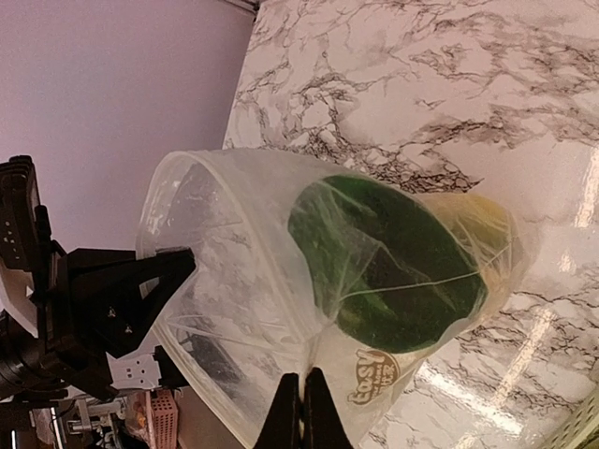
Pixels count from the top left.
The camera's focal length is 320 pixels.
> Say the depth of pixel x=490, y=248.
23.0 cm
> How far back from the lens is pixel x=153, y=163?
64.2 cm
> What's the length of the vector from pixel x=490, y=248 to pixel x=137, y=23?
70.3 cm
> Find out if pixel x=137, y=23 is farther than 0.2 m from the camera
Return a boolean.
true
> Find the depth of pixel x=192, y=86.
63.6 cm
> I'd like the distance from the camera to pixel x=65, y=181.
54.0 cm
